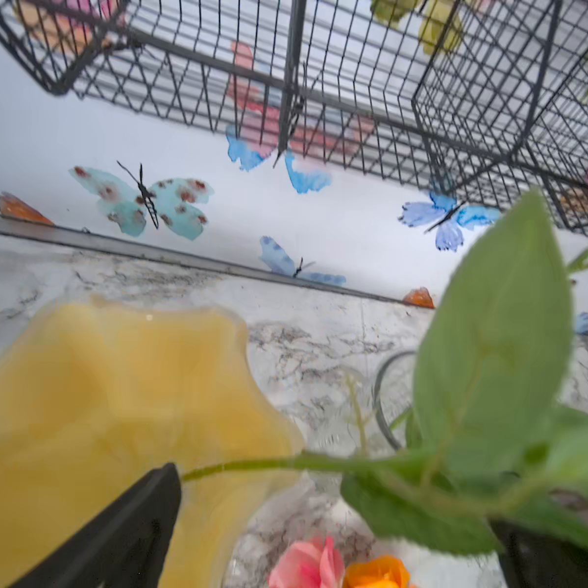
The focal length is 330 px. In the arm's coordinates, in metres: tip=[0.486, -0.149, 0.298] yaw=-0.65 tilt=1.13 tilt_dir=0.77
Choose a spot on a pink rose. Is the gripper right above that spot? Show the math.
Pink rose: pixel (311, 566)
Spot straight below the gripper: (330, 486)
Gap right in the image ≈ 0.051 m (measured in the arm's xy plane; from this camera angle, the point appears left of the landing spot)
Gap up in the image ≈ -0.019 m
Image right, in the arm's axes = (cos(yaw), sin(yaw)) = (cos(-0.65), sin(-0.65)) = (0.796, -0.605)
Image up, in the arm's axes = (-sin(yaw), cos(yaw)) = (0.605, 0.796)
Move = gap right * image right + gap up * image up = 0.051 * (0.796, -0.605) + (-0.019) * (0.605, 0.796) = (0.029, -0.046) m
Target = tip + move = (0.486, -0.149) + (0.029, -0.046) = (0.515, -0.195) m
Distance to move = sqrt(0.029^2 + (-0.046)^2) = 0.054 m
Lined up (within 0.02 m)? 0.054 >= 0.02, so no
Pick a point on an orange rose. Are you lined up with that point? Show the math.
Orange rose: pixel (382, 568)
Spot straight below the gripper: (330, 486)
Gap right in the image ≈ 0.132 m
Gap up in the image ≈ -0.022 m
Image right, in the arm's axes = (cos(yaw), sin(yaw)) = (cos(-0.65), sin(-0.65)) = (0.796, -0.605)
Image up, in the arm's axes = (-sin(yaw), cos(yaw)) = (0.605, 0.796)
Move = gap right * image right + gap up * image up = 0.132 * (0.796, -0.605) + (-0.022) * (0.605, 0.796) = (0.092, -0.097) m
Target = tip + move = (0.486, -0.149) + (0.092, -0.097) = (0.578, -0.246) m
Distance to move = sqrt(0.092^2 + (-0.097)^2) = 0.134 m
Lined up (within 0.02 m)? 0.134 >= 0.02, so no
